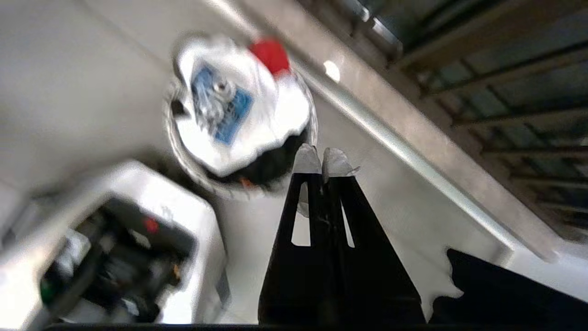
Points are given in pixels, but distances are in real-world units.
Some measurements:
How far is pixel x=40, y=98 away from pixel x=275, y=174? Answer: Looks like 31.9 in.
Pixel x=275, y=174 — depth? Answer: That's 29.0 in.
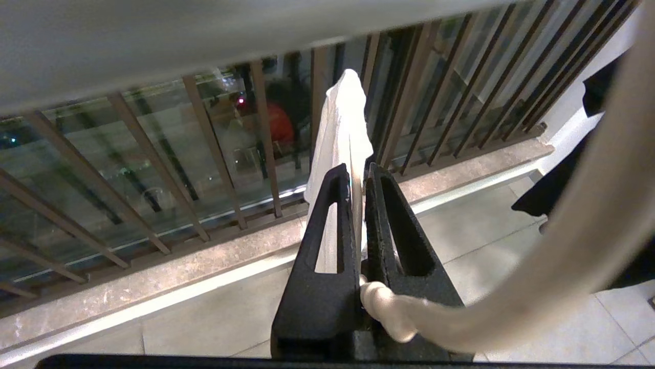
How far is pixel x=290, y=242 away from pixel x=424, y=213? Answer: Looks like 24.7 in.
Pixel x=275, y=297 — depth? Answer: That's 51.2 in.
